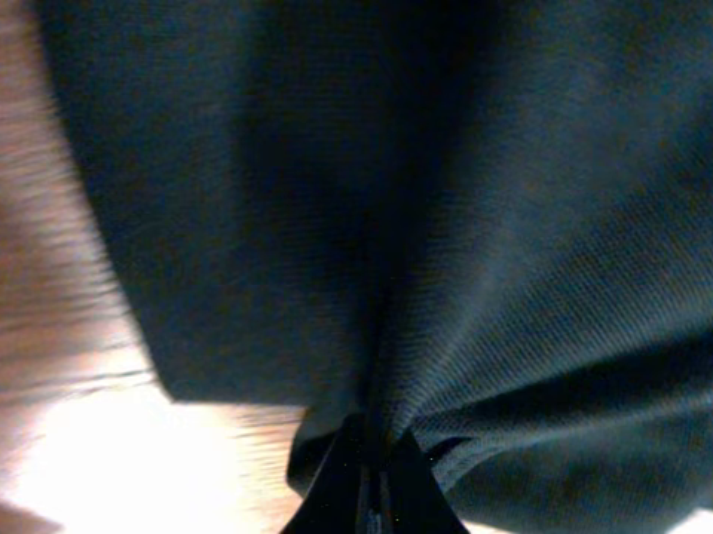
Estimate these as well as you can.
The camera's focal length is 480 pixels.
The spot at column 508, row 245 is at a depth of 99 millimeters.
The spot at column 697, row 398 lies at roughly 118 millimeters from the camera.
The vector from the spot at column 697, row 398 to the spot at column 61, row 45 has a length of 157 millimeters.
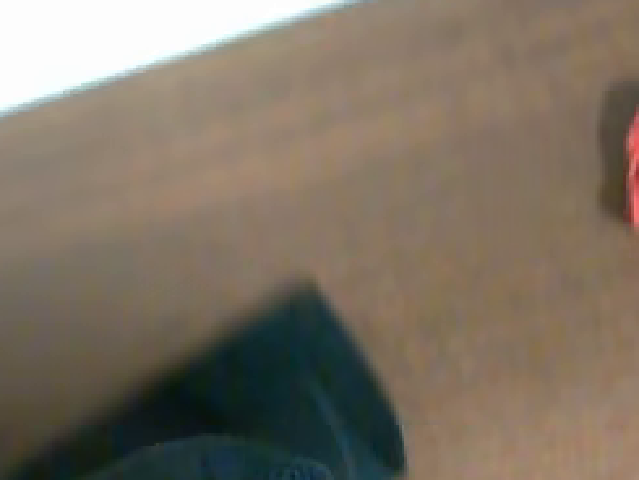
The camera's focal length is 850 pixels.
The spot at column 520, row 345 is at a depth of 443 millimeters.
The spot at column 53, row 1 lies at roughly 567 millimeters from the camera.
The vector from the spot at column 220, row 390 to the spot at column 622, row 256 has a length of 227 millimeters.
